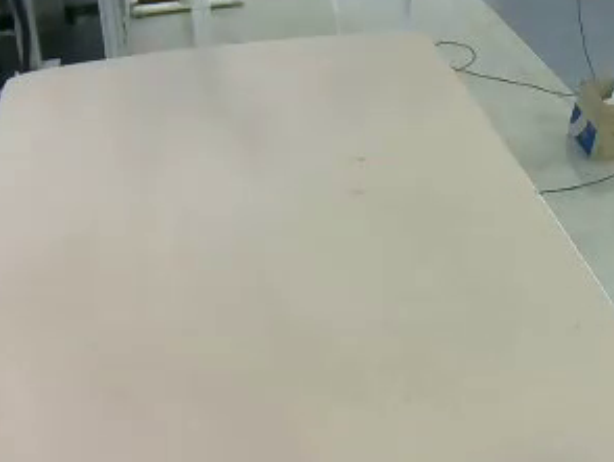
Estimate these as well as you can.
What distance is there between point (404, 383) and point (251, 233) (cm)?
23.6 centimetres.
Looking at this photo, what's the depth of point (404, 383) (cm)?
55.8 centimetres.
Let me know the depth of point (356, 318). (Unit: cm)
61.8 centimetres.
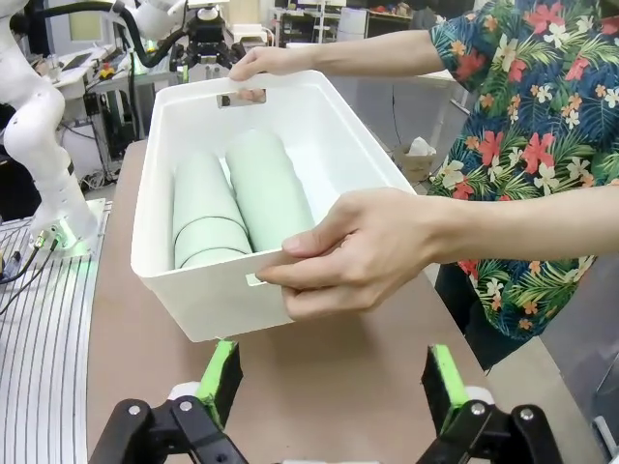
What distance is there between point (366, 371) and point (308, 344) (cm)?
9.2 centimetres.
Looking at this photo, what's the depth of point (514, 188) (cm)?
45.3 centimetres.
Let me know the depth of point (500, 95). (Unit: cm)
45.1 centimetres.
